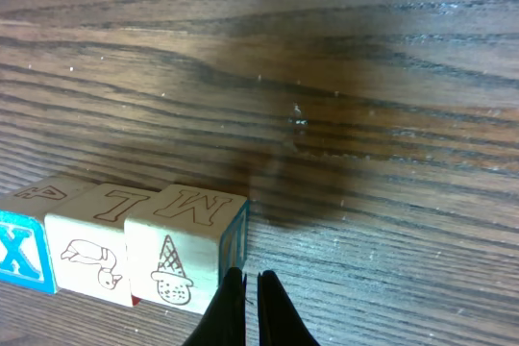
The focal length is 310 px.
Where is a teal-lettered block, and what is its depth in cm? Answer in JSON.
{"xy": [9, 217], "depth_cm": 10.4}
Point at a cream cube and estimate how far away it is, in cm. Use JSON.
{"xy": [186, 232], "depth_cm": 8.9}
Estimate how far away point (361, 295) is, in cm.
11.3
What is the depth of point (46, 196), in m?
0.11
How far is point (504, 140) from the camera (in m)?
0.09
